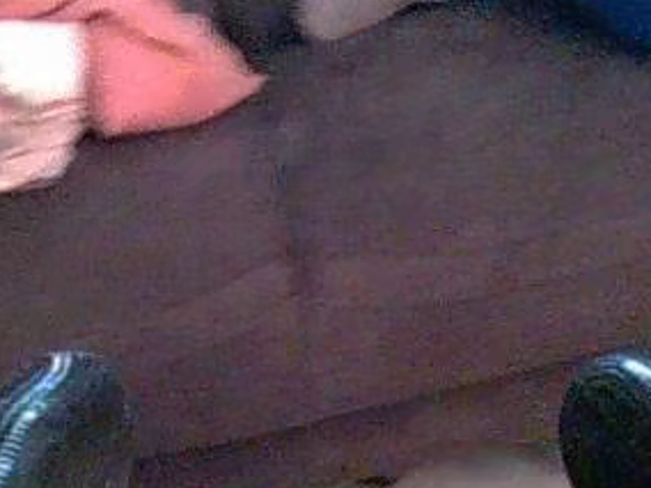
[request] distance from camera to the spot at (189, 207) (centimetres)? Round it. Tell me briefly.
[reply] The spot at (189, 207) is at a depth of 84cm.
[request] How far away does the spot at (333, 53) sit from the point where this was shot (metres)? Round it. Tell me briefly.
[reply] The spot at (333, 53) has a depth from the camera of 1.05m.
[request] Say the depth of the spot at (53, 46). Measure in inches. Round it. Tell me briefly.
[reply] The camera sees the spot at (53, 46) at a depth of 34in.
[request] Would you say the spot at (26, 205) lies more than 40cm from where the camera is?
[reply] yes
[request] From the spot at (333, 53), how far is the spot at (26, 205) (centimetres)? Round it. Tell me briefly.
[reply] Straight-line distance, the spot at (333, 53) to the spot at (26, 205): 38cm.
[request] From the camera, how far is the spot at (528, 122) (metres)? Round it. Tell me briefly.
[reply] Relative to the camera, the spot at (528, 122) sits at a depth of 0.86m.
